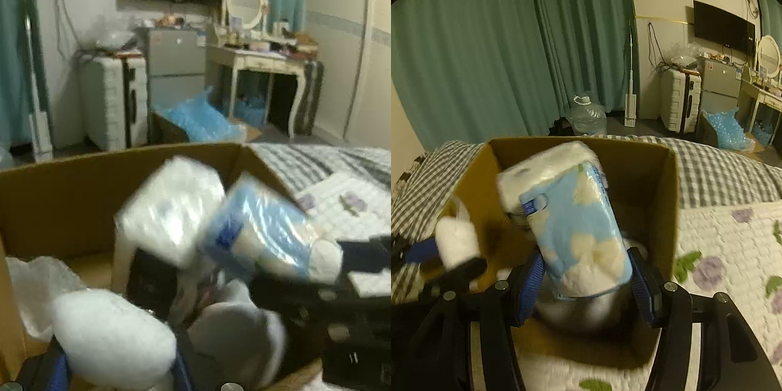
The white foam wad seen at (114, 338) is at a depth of eighty-seven millimetres.
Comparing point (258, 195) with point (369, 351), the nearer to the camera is point (369, 351).
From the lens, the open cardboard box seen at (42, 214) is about two hundred nine millimetres away.
